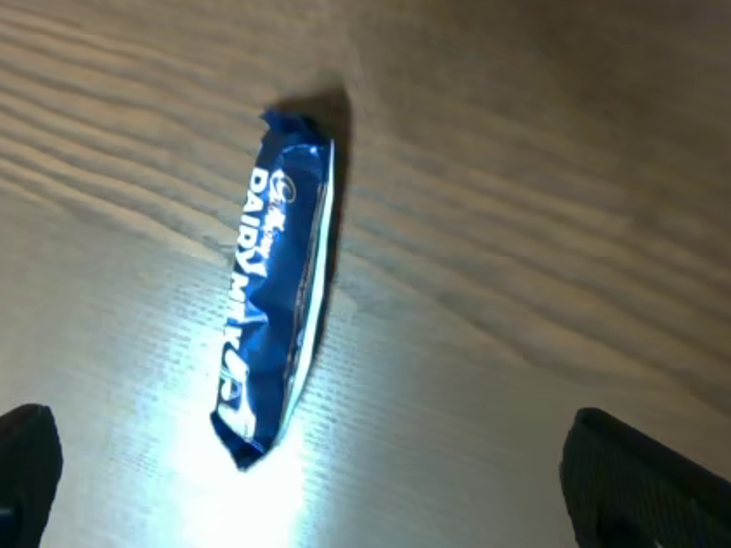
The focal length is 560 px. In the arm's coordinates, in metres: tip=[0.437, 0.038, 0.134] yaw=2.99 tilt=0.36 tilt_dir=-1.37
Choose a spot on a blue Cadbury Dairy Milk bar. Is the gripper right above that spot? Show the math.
Blue Cadbury Dairy Milk bar: at (276, 290)
Spot straight below the gripper: (347, 277)
Error right in the picture ≈ -0.026 m
Error up in the picture ≈ -0.002 m
Picture right, in the arm's axes = (cos(yaw), sin(yaw)) = (cos(2.99), sin(2.99)) = (-0.989, 0.151)
Picture up, in the arm's axes = (-sin(yaw), cos(yaw)) = (-0.151, -0.989)
Move = error right × picture right + error up × picture up = -0.026 × (-0.989, 0.151) + (-0.002) × (-0.151, -0.989) = (0.026, -0.002) m
Goal = tip + move = (0.437, 0.038) + (0.026, -0.002) = (0.463, 0.036) m
Distance to move = √(0.026² + (-0.002)²) = 0.026 m
Lined up (within 0.02 m)? 0.026 ≥ 0.02, so no
